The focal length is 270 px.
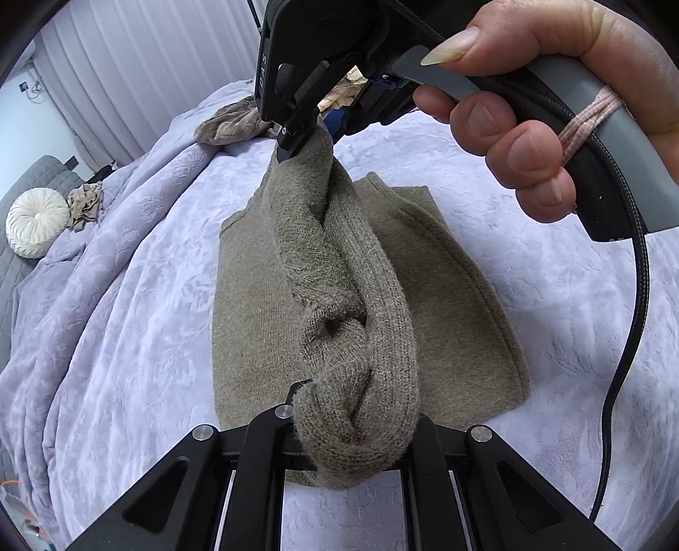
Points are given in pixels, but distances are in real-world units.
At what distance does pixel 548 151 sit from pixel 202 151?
0.645 m

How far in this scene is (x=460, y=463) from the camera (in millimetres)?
59

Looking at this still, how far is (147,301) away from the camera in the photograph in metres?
0.313

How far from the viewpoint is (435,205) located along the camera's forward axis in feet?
0.873

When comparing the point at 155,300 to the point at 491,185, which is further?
the point at 155,300

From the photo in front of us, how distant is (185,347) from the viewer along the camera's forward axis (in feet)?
0.844

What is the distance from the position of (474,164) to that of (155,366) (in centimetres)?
47.3

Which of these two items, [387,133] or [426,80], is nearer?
[426,80]

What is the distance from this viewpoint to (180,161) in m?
0.479

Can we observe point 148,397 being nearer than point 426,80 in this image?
No

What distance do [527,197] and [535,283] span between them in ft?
0.597

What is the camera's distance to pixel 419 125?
35.9 centimetres

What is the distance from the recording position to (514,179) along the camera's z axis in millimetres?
63

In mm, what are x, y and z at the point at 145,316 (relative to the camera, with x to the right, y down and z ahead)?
(-272, 53, 299)

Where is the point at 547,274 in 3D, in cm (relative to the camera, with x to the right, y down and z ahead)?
(19.5, -0.4, 19.6)

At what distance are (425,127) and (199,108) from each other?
1.118m

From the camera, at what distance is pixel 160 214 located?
17.68 inches

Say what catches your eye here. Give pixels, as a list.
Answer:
- sweater (262, 299)
